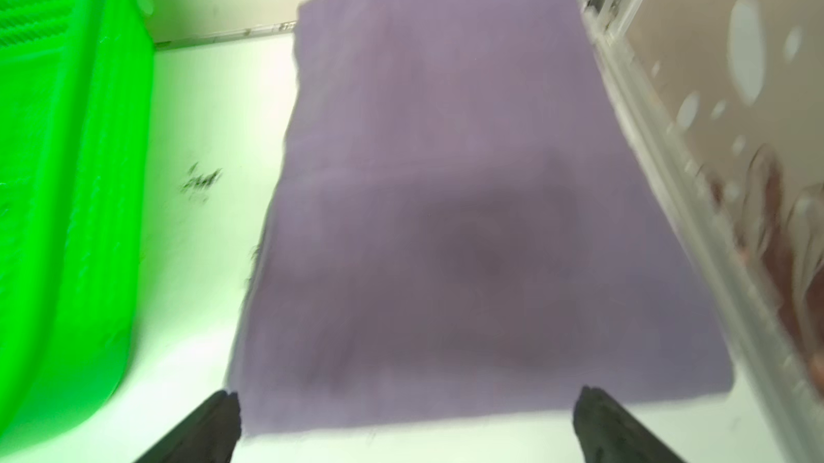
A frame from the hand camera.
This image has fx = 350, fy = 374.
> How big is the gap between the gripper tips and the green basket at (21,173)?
Roughly 355 mm.
